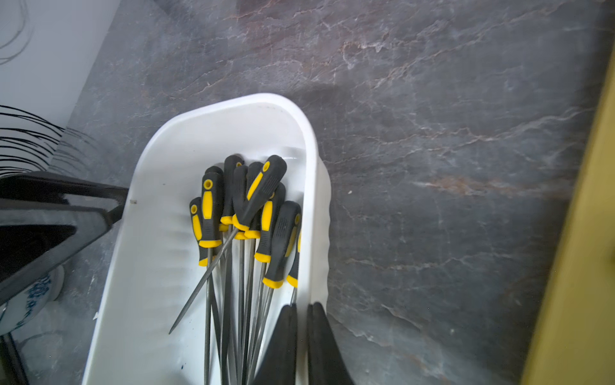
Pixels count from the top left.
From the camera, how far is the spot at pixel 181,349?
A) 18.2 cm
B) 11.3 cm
A) 18.2 cm
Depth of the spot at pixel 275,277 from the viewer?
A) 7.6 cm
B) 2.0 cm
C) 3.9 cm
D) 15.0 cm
D) 15.0 cm
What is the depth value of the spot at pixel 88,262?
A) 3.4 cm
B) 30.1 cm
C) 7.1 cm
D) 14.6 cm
B) 30.1 cm
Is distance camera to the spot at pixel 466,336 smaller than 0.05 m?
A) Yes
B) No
B) No
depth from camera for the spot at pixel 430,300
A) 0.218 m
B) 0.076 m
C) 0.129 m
C) 0.129 m
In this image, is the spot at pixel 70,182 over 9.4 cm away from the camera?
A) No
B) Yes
B) Yes
